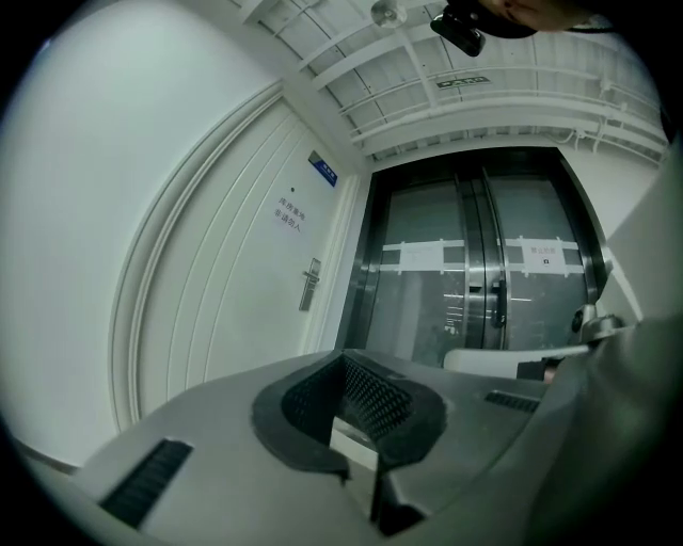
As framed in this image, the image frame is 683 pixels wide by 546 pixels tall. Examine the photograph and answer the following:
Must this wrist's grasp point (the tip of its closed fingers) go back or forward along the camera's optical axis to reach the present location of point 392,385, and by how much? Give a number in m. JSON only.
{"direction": "back", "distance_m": 0.048}

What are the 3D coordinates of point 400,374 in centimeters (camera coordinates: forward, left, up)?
(6.9, -2.9, -5.2)

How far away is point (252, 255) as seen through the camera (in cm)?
71.1

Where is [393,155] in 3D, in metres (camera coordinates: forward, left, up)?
(1.511, -0.576, 1.287)

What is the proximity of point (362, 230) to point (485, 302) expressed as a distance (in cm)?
106.3

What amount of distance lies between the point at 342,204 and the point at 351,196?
0.400 ft

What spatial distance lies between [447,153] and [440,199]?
1.736 feet

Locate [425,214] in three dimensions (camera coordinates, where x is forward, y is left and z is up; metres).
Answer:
(1.198, -0.692, 0.464)

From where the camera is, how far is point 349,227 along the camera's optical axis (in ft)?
4.080

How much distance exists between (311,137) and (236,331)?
4.256 feet

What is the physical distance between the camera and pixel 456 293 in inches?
35.34

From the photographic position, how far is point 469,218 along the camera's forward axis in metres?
0.969

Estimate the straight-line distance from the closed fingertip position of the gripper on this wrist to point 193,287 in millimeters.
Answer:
717

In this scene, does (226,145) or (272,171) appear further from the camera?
(272,171)

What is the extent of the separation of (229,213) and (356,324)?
1100 millimetres

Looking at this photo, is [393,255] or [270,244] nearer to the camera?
[270,244]

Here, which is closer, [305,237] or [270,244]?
[270,244]

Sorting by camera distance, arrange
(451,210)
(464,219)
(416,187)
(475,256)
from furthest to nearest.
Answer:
(416,187) > (451,210) > (464,219) > (475,256)

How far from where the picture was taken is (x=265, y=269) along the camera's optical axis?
76.5cm

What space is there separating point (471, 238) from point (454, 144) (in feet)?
3.364

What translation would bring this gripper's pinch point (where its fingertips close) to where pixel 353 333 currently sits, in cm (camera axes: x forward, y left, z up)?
(108.7, -8.9, -43.1)

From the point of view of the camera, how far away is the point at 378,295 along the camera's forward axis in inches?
47.76

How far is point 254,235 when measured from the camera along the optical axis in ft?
2.347

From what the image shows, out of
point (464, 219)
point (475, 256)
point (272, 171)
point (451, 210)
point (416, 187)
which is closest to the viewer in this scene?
point (272, 171)

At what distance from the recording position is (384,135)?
126.0 cm

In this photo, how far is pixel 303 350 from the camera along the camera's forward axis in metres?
0.936

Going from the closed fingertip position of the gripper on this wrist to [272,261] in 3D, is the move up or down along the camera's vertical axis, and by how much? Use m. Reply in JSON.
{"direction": "up", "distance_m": 0.102}
